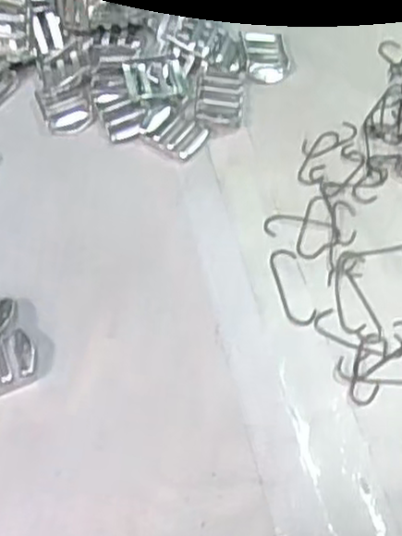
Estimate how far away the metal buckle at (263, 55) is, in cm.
48.3
